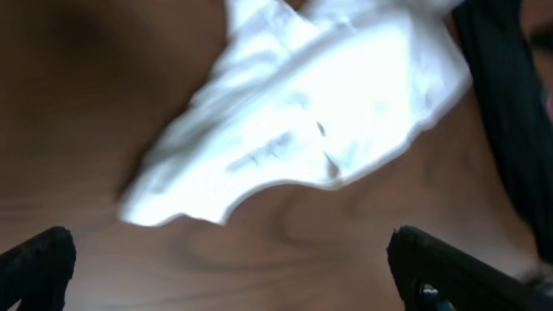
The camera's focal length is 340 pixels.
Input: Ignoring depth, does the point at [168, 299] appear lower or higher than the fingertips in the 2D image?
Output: lower
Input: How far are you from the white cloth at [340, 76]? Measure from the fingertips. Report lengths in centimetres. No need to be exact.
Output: 33cm
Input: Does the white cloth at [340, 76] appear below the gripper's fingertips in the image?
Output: no
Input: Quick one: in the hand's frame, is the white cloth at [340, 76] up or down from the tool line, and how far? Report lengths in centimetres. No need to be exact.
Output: 5cm down
